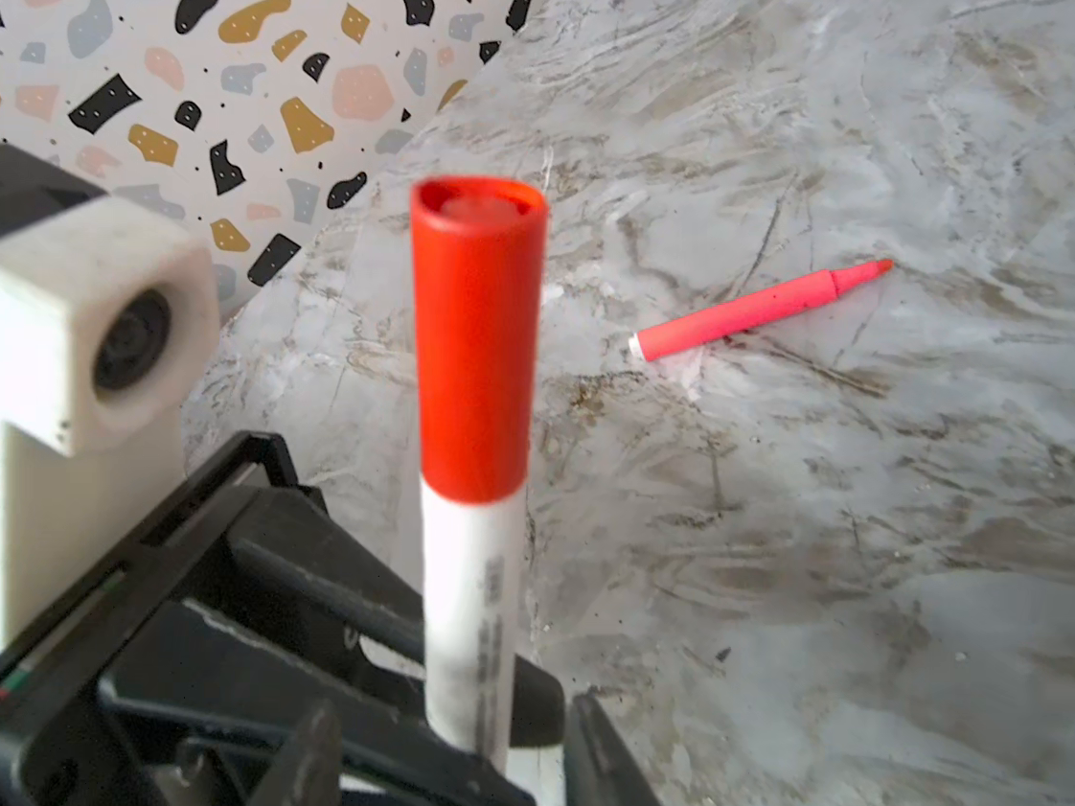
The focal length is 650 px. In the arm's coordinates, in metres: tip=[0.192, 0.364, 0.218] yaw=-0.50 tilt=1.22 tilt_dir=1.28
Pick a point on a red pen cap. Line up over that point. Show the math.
Red pen cap: at (480, 221)
Spot straight below the gripper: (527, 768)
Error right in the image ~ 0.033 m (measured parallel to the ground, though from here the point appears left of the landing spot)
Error up in the image ~ 0.035 m
Image right, in the arm's axes = (cos(yaw), sin(yaw)) = (cos(-0.50), sin(-0.50)) = (0.878, -0.479)
Image up, in the arm's axes = (-sin(yaw), cos(yaw)) = (0.479, 0.878)
Move = error right * image right + error up * image up = 0.033 * (0.878, -0.479) + 0.035 * (0.479, 0.878) = (0.046, 0.015) m
Goal = tip + move = (0.192, 0.364) + (0.046, 0.015) = (0.238, 0.379) m
Length of the move = sqrt(0.046**2 + 0.015**2) = 0.048 m
Lined up already (within 0.02 m)? 0.048 >= 0.02, so no
